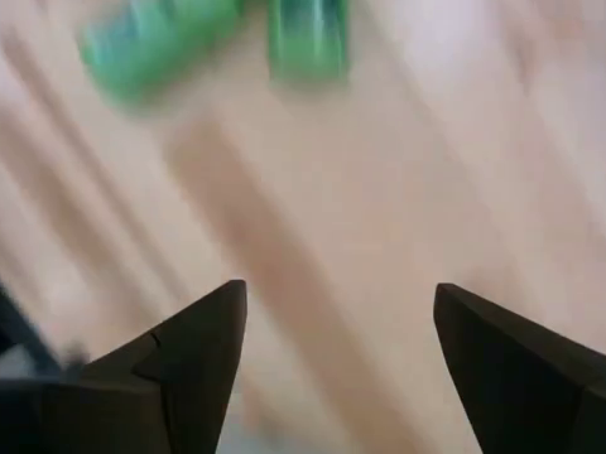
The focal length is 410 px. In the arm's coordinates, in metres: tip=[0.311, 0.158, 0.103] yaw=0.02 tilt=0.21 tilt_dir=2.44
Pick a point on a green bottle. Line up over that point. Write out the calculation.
Green bottle: at (308, 57)
Going straight down, the gripper lands at: (356, 216)
Gap right in the image ≈ -0.025 m
Gap up in the image ≈ 0.080 m
Image right, in the arm's axes = (cos(yaw), sin(yaw)) = (cos(0.02), sin(0.02)) = (1.000, 0.020)
Image up, in the arm's axes = (-sin(yaw), cos(yaw)) = (-0.020, 1.000)
Move = gap right · image right + gap up · image up = -0.025 · (1.000, 0.020) + 0.080 · (-0.020, 1.000) = (-0.027, 0.080) m
Goal = tip + move = (0.311, 0.158) + (-0.027, 0.080) = (0.284, 0.238) m
Length of the move = √((-0.027)² + 0.080²) = 0.084 m
Lined up before the move (within 0.02 m)? 0.084 ≥ 0.02, so no
